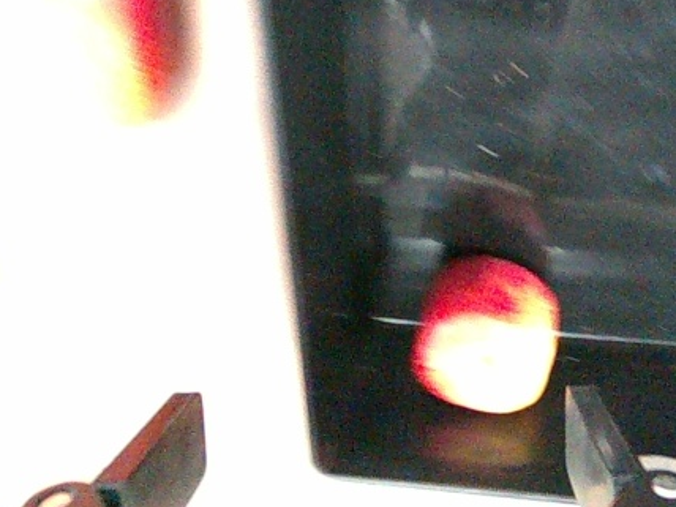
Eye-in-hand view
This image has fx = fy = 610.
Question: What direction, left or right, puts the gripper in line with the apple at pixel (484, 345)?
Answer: I'm going with right.

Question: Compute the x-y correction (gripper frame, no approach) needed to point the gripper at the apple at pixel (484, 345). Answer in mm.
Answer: You'd move 36 millimeters to the right and 31 millimeters down.

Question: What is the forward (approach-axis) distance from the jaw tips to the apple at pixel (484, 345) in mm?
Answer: Approx. 123 millimeters.

